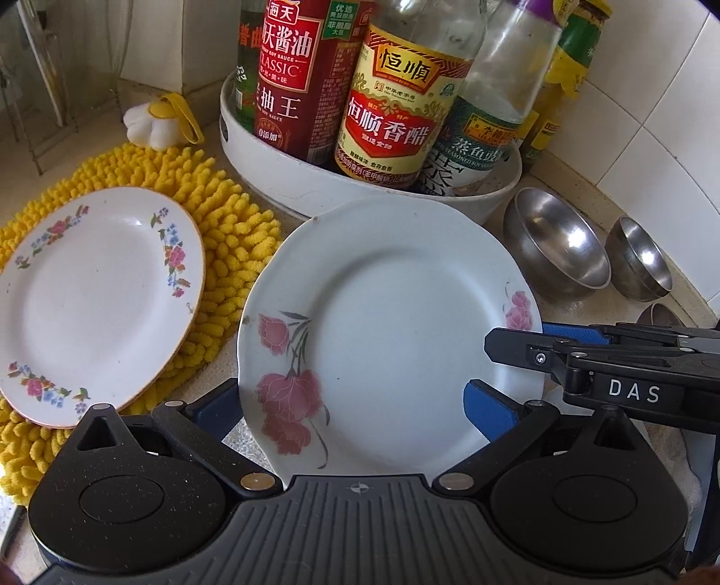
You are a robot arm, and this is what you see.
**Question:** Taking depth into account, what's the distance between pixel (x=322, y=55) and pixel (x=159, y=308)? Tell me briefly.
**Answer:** About 16.9cm.

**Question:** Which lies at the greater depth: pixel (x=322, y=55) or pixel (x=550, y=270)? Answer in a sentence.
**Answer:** Pixel (x=550, y=270) is deeper.

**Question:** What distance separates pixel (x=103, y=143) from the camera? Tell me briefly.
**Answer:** Roughly 25.1cm from the viewpoint.

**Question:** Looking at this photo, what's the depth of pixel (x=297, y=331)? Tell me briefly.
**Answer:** 14.5cm or so.

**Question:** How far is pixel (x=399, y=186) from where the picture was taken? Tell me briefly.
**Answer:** Somewhere near 21.8cm.

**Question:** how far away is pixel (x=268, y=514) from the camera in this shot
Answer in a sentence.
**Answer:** The camera is 4.9cm from pixel (x=268, y=514).

